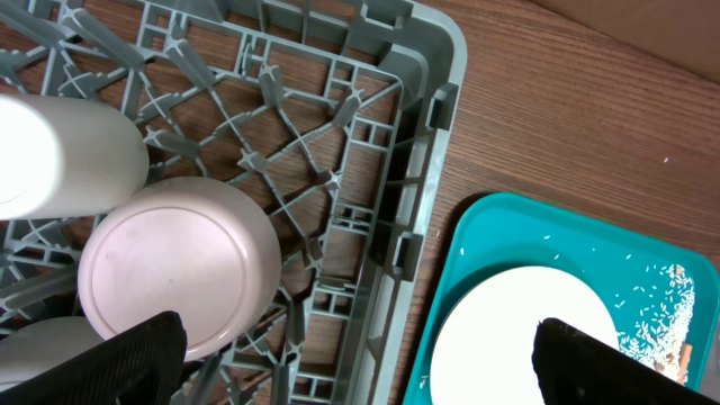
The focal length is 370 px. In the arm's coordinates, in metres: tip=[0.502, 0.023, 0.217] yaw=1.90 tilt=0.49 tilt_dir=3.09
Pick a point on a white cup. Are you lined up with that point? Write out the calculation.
White cup: pixel (73, 151)
Spot straight below the gripper: (310, 244)
Offset right in the image ~ -0.120 m
Offset up in the image ~ 0.057 m
Image right, in the arm's axes = (cos(yaw), sin(yaw)) = (cos(1.90), sin(1.90)) = (-0.323, 0.946)
Image up, in the arm's axes = (-sin(yaw), cos(yaw)) = (-0.946, -0.323)
Move = offset right * image right + offset up * image up = -0.120 * (-0.323, 0.946) + 0.057 * (-0.946, -0.323) = (-0.015, -0.132) m
Goal = tip + move = (0.502, 0.023) + (-0.015, -0.132) = (0.487, -0.109) m
Distance to move = sqrt((-0.015)**2 + (-0.132)**2) = 0.133 m
Lined up (within 0.02 m)? 0.133 >= 0.02, so no
